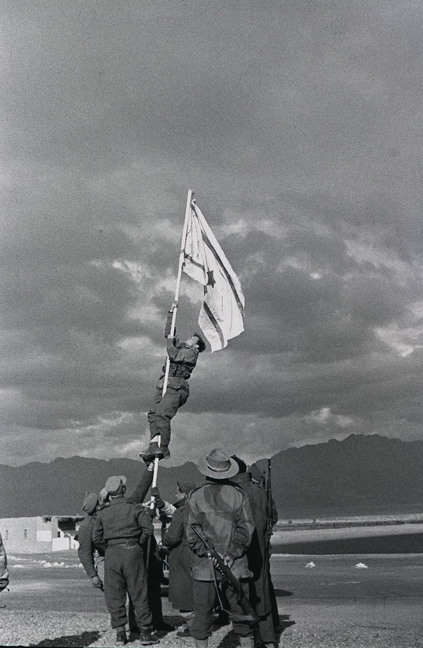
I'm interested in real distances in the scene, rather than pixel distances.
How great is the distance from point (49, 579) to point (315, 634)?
11599 mm

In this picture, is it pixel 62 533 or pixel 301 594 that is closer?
pixel 301 594

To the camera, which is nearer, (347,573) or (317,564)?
(347,573)

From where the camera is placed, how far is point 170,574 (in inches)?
420

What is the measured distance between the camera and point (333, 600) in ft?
45.7

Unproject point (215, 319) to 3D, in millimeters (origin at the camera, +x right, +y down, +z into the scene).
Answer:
(68, -68, 13273)

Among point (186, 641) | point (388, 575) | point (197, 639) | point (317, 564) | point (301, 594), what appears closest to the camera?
point (197, 639)

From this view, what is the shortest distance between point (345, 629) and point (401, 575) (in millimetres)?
8414

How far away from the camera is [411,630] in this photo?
415 inches

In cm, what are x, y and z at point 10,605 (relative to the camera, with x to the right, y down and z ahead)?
(-367, 513, 1440)

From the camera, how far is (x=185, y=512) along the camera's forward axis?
984 centimetres

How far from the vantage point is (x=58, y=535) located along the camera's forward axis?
1580 inches

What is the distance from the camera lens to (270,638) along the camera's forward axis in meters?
9.09

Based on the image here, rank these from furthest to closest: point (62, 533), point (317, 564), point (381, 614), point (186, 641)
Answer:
1. point (62, 533)
2. point (317, 564)
3. point (381, 614)
4. point (186, 641)

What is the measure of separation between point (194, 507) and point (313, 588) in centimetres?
862

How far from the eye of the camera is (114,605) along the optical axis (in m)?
9.62

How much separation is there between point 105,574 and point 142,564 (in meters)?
0.47

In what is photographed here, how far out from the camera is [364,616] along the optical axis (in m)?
11.7

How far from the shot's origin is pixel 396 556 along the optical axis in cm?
2641

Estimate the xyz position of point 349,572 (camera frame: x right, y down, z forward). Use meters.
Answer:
(3.53, 6.32, 20.06)

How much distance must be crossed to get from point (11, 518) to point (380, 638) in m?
34.8

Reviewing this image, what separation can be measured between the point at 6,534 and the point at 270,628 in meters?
35.6

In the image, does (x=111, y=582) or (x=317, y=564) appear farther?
(x=317, y=564)
